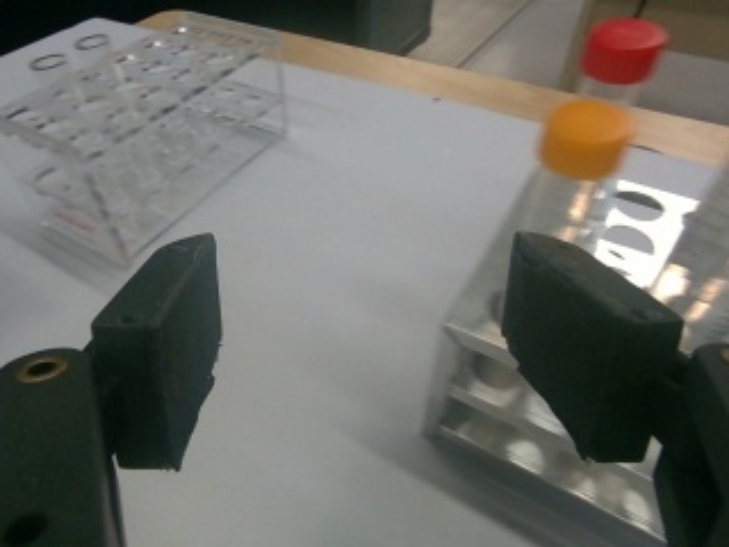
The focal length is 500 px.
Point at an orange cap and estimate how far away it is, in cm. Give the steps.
Position in the image: (588, 133)
Edge pixels: (545, 126), (623, 152)
Size in pixels = √((623 − 545)² + (152 − 126)²) = 82 px
Real size ≈ 1.9 cm
Depth = focal length × real size ÷ size in pixels = 500 × 1.9 ÷ 82 = 11.6 cm
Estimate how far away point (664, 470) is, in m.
0.07
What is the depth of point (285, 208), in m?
0.30
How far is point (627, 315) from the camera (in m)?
0.07
